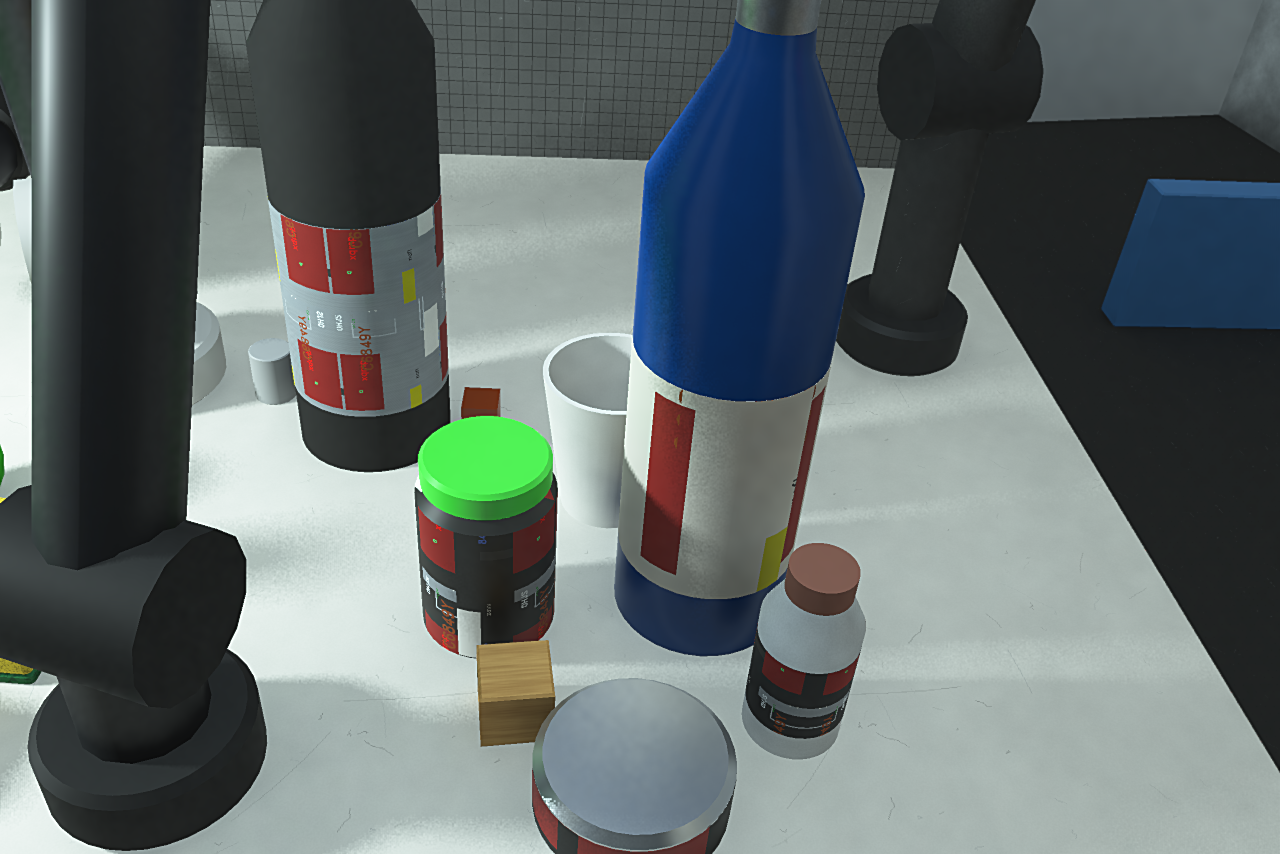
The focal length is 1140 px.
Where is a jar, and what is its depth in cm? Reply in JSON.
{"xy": [486, 533], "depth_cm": 49.6}
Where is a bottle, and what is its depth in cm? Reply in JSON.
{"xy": [733, 334], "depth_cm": 44.9}
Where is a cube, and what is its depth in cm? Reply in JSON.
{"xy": [513, 691], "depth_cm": 49.5}
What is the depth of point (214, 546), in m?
0.425
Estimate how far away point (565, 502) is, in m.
0.635
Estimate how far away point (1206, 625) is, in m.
1.890
